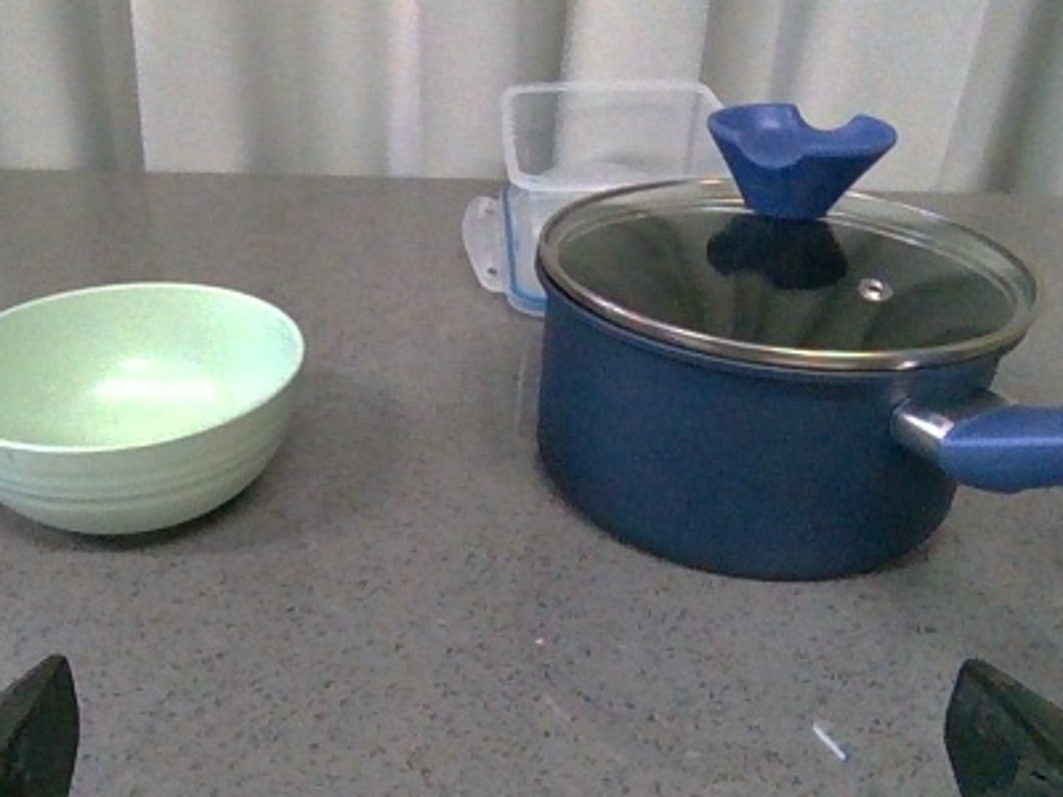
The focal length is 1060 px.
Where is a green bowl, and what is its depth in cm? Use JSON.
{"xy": [112, 407], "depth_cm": 43.8}
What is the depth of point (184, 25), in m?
0.728
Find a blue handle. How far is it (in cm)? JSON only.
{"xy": [790, 168], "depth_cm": 34.3}
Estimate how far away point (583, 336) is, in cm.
36.1
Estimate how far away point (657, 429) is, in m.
0.347
